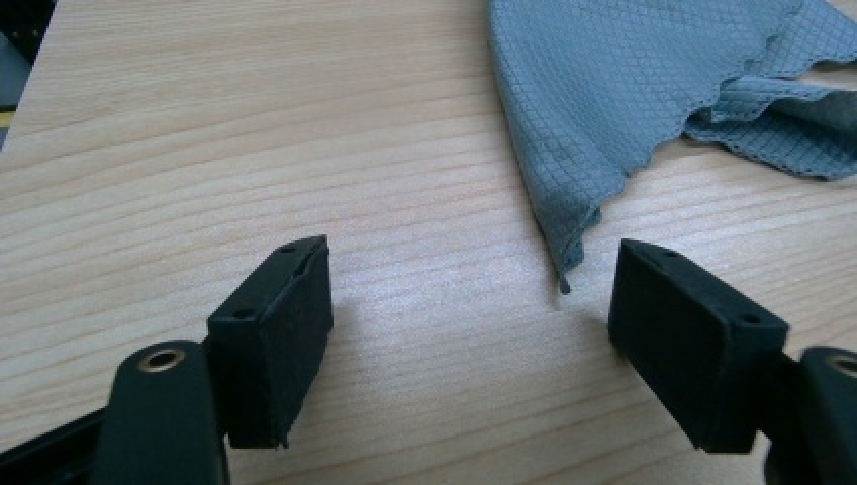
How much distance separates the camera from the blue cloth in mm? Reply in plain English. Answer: Depth: 135 millimeters.
